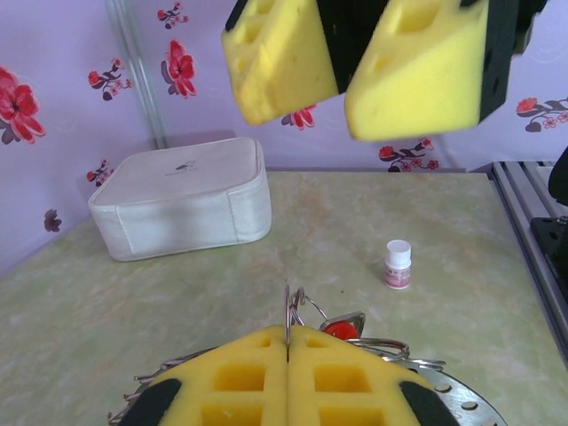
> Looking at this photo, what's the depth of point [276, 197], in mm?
I'd estimate 635 mm.
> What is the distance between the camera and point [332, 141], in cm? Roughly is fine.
I'd say 73 cm.
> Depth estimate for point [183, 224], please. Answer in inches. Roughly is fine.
19 in.
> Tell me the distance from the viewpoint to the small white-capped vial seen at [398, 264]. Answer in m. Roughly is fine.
That's 0.38 m.
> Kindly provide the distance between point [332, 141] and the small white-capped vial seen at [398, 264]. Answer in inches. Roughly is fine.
My estimate is 16 in.
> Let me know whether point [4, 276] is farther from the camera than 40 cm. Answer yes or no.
yes
